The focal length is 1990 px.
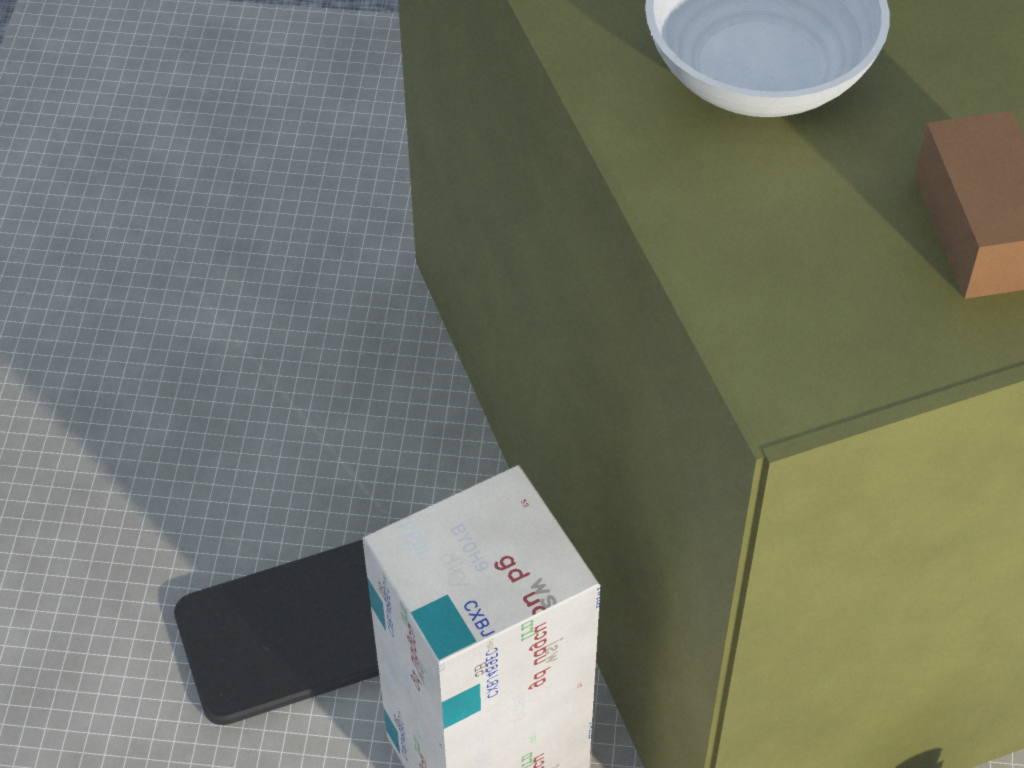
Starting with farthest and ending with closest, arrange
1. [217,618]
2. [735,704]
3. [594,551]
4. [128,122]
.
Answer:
1. [128,122]
2. [217,618]
3. [594,551]
4. [735,704]

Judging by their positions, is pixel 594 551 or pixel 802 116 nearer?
pixel 802 116

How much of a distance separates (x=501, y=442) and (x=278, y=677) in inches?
7.11

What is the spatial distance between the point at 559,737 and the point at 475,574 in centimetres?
13.0

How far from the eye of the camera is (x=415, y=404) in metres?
1.10

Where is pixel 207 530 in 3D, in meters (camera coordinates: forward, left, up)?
(1.057, 0.162, -0.078)

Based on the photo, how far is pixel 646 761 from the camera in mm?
965

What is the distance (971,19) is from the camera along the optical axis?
2.596ft

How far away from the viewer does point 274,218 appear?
46.70 inches

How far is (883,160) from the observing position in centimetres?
74.7

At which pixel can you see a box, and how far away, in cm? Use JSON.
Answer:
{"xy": [484, 632], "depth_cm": 80.5}

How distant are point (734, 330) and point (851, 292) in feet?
0.15

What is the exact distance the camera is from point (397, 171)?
1208 millimetres

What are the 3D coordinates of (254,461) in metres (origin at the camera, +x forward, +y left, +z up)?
(1.083, 0.140, -0.042)

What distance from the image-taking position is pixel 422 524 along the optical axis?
83.6cm

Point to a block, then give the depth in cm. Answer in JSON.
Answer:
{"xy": [977, 198], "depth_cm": 69.8}

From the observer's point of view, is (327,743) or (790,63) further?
(327,743)

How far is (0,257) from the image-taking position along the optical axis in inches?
46.04

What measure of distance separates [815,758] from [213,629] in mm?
316
